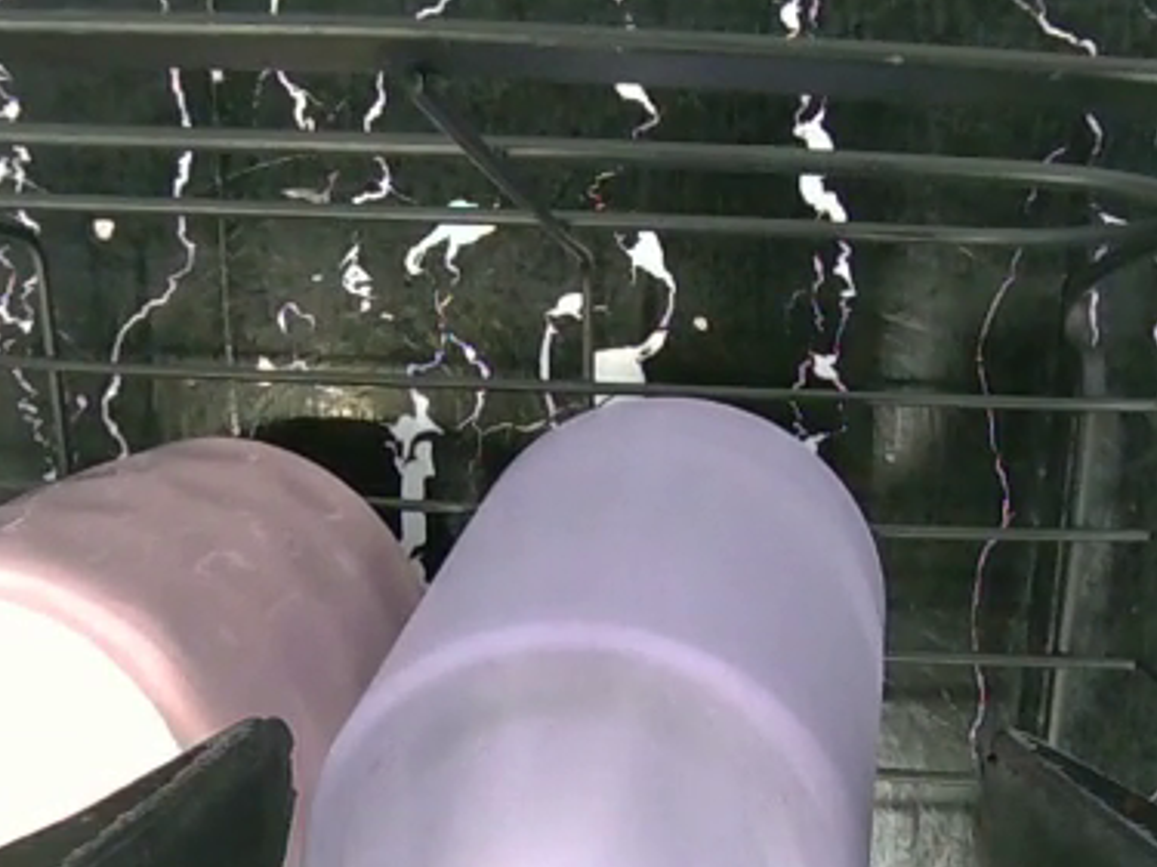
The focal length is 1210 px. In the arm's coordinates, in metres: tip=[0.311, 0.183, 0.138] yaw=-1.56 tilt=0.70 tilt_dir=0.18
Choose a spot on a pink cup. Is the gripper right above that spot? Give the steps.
Pink cup: at (13, 664)
Going straight down, the gripper lands at: (624, 759)
Gap right in the image ~ -0.092 m
Gap up in the image ~ 0.006 m
Image right, in the arm's axes = (cos(yaw), sin(yaw)) = (cos(-1.56), sin(-1.56)) = (0.011, -1.000)
Image up, in the arm's axes = (-sin(yaw), cos(yaw)) = (1.000, 0.011)
Move = gap right * image right + gap up * image up = -0.092 * (0.011, -1.000) + 0.006 * (1.000, 0.011) = (0.005, 0.092) m
New position = tip + move = (0.311, 0.183) + (0.005, 0.092) = (0.316, 0.275) m
Length of the move = sqrt(0.005**2 + 0.092**2) = 0.092 m
Lined up (within 0.02 m)? 0.092 >= 0.02, so no
